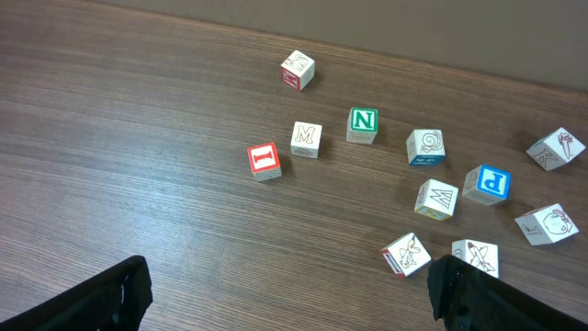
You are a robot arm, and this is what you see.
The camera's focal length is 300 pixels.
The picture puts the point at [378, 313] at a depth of 289 mm.
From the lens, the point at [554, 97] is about 369 mm away.
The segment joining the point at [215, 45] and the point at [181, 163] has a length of 177 mm.
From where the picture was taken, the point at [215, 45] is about 415 mm away.
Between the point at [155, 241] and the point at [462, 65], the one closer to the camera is the point at [155, 241].
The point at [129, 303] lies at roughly 84 mm from the camera.
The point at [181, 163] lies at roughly 353 mm from the camera.
